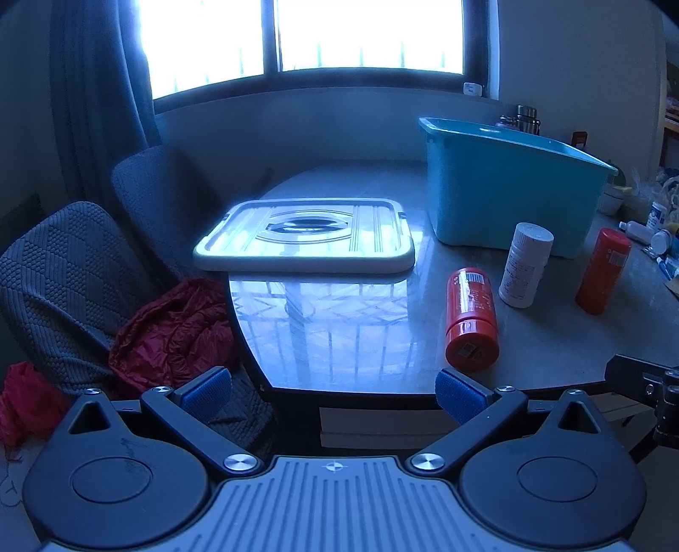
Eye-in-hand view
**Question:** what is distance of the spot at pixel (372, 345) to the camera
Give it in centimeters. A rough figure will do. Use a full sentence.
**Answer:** Looking through the camera, the spot at pixel (372, 345) is about 29 centimeters away.

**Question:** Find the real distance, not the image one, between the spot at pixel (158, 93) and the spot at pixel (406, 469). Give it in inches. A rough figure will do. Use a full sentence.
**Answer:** The spot at pixel (158, 93) and the spot at pixel (406, 469) sit about 56 inches from each other.

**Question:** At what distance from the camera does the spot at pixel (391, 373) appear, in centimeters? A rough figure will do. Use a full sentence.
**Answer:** The camera is separated from the spot at pixel (391, 373) by 27 centimeters.

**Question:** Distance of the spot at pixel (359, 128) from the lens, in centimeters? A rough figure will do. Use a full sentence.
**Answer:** From where the picture was taken, the spot at pixel (359, 128) is about 86 centimeters away.

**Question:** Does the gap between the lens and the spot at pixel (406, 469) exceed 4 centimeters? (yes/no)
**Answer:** yes

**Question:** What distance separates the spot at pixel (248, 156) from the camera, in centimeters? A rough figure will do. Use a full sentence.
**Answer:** The camera sees the spot at pixel (248, 156) at a depth of 94 centimeters.

